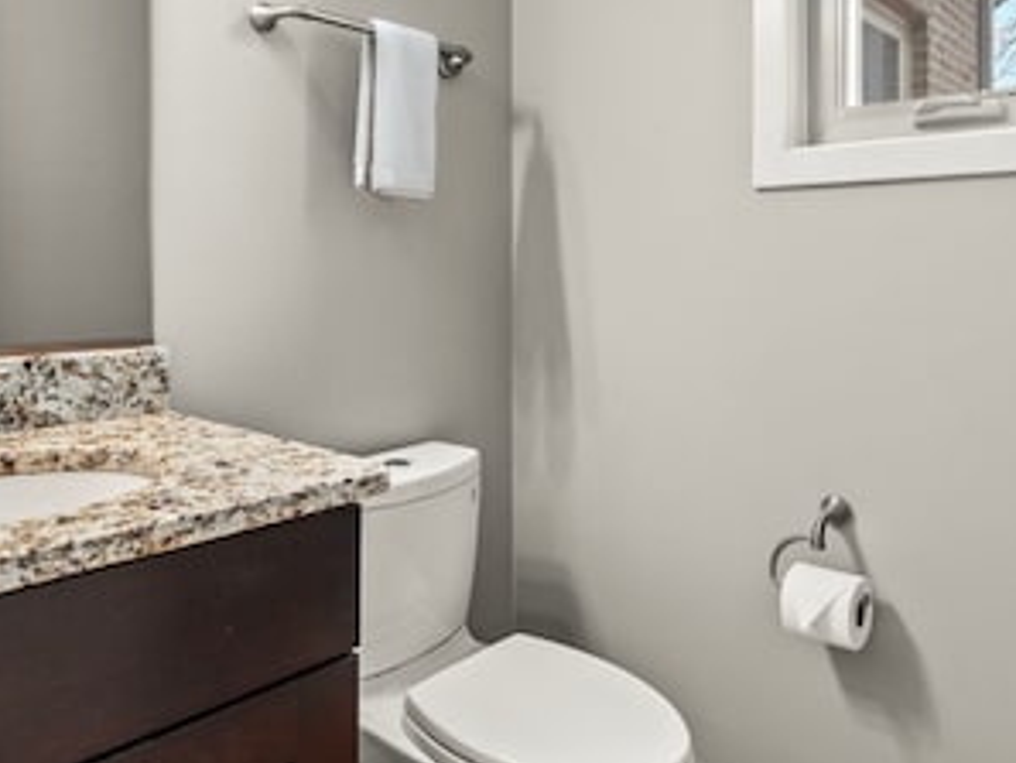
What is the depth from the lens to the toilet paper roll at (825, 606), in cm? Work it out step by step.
Opposite edges: (777, 605), (874, 605)
Physical size across the line of sight ~ 15.2 cm
Apparent size = 874 - 777 = 97 px
Focal length ~ 920 px
Distance from the camera = focal length * physical size / apparent size = 920 * 15.2 / 97 = 144.2 cm
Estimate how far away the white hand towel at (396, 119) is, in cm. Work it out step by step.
Opposite edges: (407, 26), (398, 198)
Physical size across the line of sight ~ 30.5 cm
Apparent size = sqrt((407 - 398)**2 + (198 - 26)**2) = 172 px
Distance from the camera = focal length * physical size / apparent size = 920 * 30.5 / 172 = 163.1 cm
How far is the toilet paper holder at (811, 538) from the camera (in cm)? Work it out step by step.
Opposite edges: (768, 580), (848, 501)
Physical size across the line of sight ~ 18.7 cm
Apparent size = sqrt((848 - 768)**2 + (580 - 501)**2) = 112 px
Distance from the camera = focal length * physical size / apparent size = 920 * 18.7 / 112 = 153.6 cm
